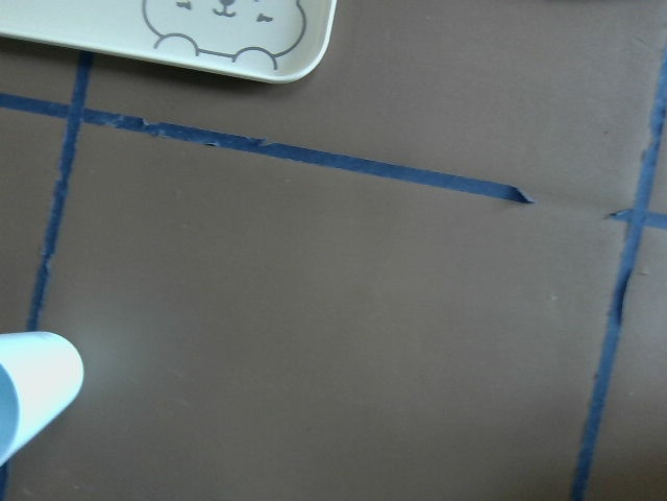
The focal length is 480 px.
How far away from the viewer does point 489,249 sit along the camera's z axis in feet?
1.086

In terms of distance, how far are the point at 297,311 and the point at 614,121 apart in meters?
0.253

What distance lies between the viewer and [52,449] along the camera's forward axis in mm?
335

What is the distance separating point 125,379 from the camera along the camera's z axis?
1.096 feet

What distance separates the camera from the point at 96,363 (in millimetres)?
334

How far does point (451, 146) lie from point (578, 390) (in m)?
0.189

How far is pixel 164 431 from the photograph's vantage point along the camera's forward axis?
334 millimetres

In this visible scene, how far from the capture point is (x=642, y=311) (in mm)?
330

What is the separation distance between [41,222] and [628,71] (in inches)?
16.45

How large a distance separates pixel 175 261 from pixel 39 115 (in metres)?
0.138

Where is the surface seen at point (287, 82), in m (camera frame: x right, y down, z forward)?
(-0.032, -0.112, 0.326)

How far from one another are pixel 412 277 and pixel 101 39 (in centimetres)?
26.8

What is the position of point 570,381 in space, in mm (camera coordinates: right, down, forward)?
(162, 91, 331)

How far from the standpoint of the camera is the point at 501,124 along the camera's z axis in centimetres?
33.0

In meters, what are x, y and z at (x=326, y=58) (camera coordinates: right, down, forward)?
(-0.006, -0.130, 0.331)

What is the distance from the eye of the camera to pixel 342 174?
33.2cm

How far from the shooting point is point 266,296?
0.333 meters

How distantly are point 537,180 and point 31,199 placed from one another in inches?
13.73
